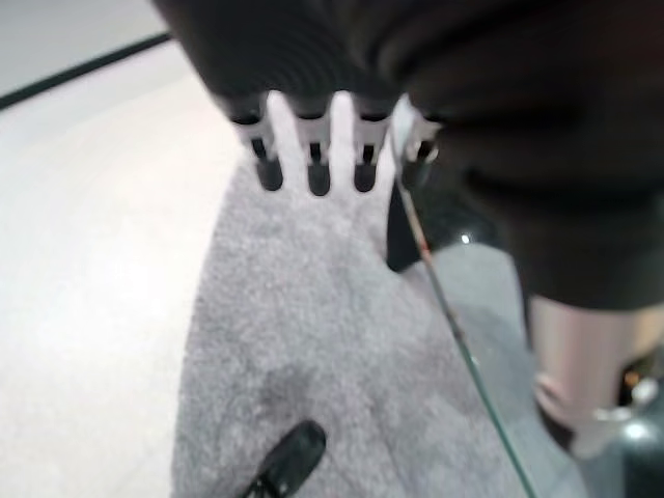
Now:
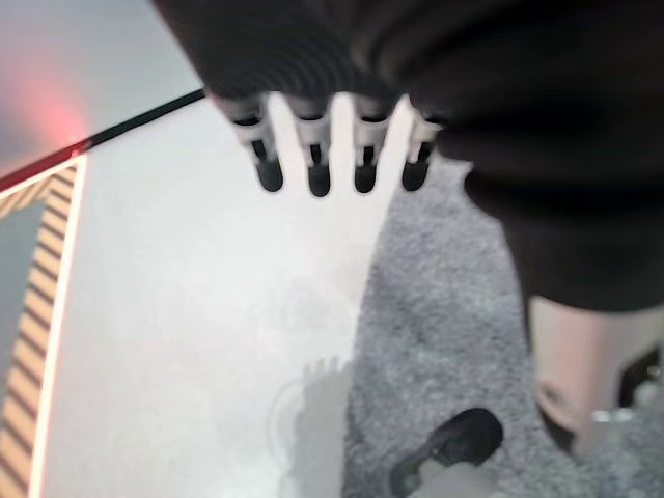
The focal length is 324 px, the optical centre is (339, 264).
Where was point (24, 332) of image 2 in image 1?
out of view
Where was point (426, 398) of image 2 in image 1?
[256, 427]
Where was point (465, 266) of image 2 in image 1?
[289, 282]
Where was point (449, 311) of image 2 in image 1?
[277, 331]
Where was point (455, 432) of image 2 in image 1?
[281, 454]
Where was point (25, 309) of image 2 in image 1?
out of view
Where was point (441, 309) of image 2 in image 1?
[269, 331]
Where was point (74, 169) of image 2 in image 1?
out of view
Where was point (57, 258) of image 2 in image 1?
out of view
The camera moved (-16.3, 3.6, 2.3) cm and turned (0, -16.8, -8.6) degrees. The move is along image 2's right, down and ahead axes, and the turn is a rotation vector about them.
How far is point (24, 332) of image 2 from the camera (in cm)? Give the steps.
Match in image 1: out of view, so can't triangulate
Depth ≈ 70.4 cm
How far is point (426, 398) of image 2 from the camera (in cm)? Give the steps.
Match in image 1: (256, 427)
Lens distortion: small
Without the rotation = (256, 427) rotated by (0, 16.8, 8.6) degrees = (330, 414)
Parallax in x = 330 - 426 = -96 px
Pixels from centre = 330 - 339 = -9 px
Depth = (focal length · move right - pixels from centre · move ahead) / parallax = (324 · (-16.3) - (-9) · 2.3) / (-96) = (-5281.2 - (-20.7)) / (-96) = -5260.5 / (-96) = 54.8 cm
